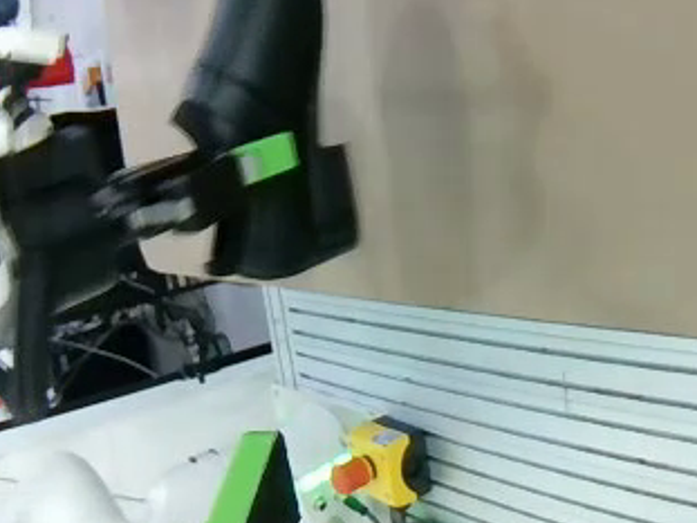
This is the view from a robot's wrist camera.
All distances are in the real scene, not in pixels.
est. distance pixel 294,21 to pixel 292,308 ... 63.6 cm.
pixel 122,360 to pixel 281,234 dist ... 311.1 cm.
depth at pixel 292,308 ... 107.7 cm.
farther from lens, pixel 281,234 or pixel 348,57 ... Pixel 348,57.
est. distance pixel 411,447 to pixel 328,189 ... 44.5 cm.
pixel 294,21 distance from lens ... 47.6 cm.
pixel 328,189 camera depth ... 53.3 cm.
